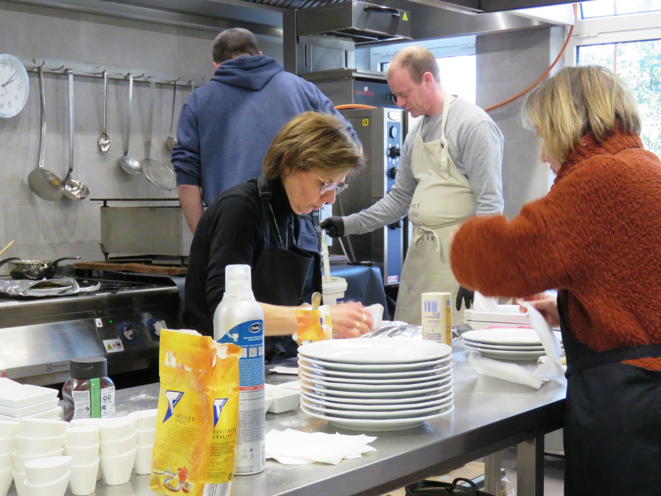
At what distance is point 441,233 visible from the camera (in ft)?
10.5

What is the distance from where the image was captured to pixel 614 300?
1.27m

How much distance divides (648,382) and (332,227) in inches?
69.8

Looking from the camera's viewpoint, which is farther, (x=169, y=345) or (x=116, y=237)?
(x=116, y=237)

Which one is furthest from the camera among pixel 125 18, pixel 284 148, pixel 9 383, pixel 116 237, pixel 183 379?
pixel 125 18

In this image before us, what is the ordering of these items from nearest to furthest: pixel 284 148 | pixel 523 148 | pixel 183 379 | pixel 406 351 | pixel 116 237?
pixel 183 379, pixel 406 351, pixel 284 148, pixel 116 237, pixel 523 148

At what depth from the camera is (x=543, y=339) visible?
1425mm

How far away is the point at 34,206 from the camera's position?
335 cm

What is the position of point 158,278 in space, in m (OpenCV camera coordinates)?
(-0.70, 0.12, 2.92)

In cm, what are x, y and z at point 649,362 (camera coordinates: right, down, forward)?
(56, 20, 127)

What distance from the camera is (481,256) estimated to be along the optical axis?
4.26 ft

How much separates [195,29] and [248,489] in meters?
3.59

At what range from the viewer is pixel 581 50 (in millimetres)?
4837

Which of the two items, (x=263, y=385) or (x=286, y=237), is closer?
(x=263, y=385)

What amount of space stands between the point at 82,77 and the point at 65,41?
183 millimetres

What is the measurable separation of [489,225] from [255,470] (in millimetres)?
594

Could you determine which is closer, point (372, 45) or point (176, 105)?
point (176, 105)

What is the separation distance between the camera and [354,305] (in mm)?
1652

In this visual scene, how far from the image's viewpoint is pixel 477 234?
4.27 ft

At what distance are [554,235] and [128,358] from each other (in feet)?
5.94

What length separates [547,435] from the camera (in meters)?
3.48

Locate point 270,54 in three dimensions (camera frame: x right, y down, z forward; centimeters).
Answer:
(-38, -123, 458)

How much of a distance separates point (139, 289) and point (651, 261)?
6.31 ft
